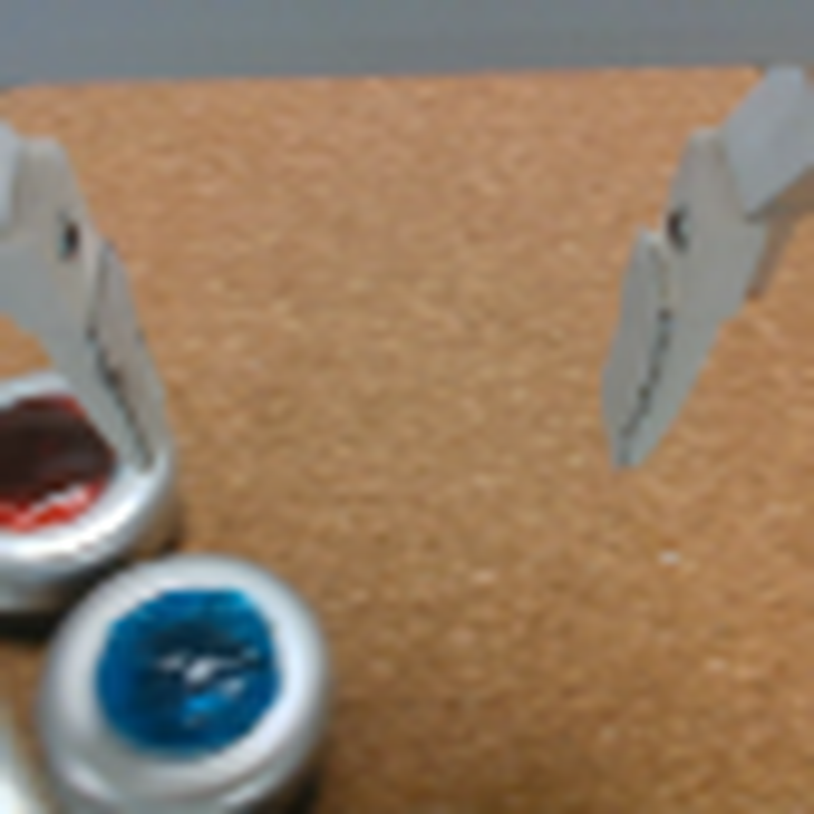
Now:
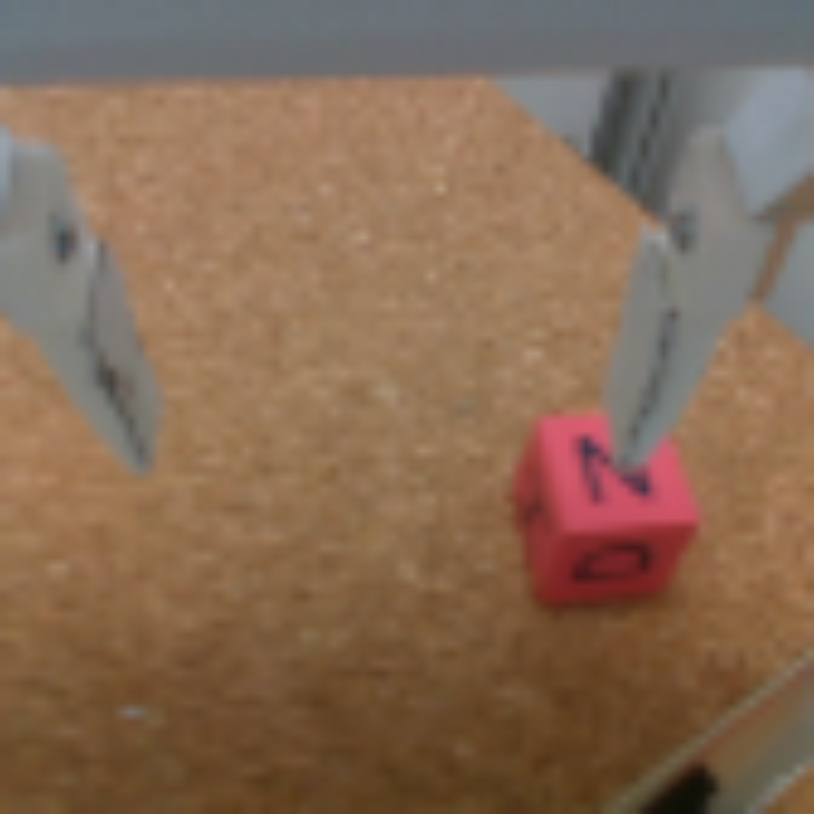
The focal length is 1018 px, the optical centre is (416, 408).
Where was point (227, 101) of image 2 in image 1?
[556, 99]
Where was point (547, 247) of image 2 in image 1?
out of view
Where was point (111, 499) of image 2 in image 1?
[592, 411]
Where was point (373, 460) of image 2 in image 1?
[773, 380]
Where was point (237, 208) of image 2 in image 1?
[596, 187]
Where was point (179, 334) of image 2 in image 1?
[591, 287]
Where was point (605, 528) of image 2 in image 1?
out of view
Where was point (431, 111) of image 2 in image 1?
[719, 103]
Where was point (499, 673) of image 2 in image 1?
out of view
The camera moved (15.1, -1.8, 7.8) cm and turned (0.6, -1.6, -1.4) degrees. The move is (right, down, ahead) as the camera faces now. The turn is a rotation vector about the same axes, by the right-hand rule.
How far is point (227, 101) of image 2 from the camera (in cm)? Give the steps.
Same point in image 1: (556, 99)
Lens distortion: small
Corrected for the turn = (556, 99) rotated by (-0.6, 1.6, 1.4) degrees = (592, 113)
Parallax in x = 592 - 227 = 365 px
Pixels from centre = 592 - 416 = 176 px
Depth = (focal length * move right - pixels from centre * move ahead) / parallax = (1018 * 15.1 - 176 * 7.8) / 365 = (15371.8 - 1372.8) / 365 = 13999 / 365 = 38.4 cm
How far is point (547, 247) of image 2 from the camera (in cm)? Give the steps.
Same point in image 1: out of view, so can't triangulate
Depth ~ 35.1 cm
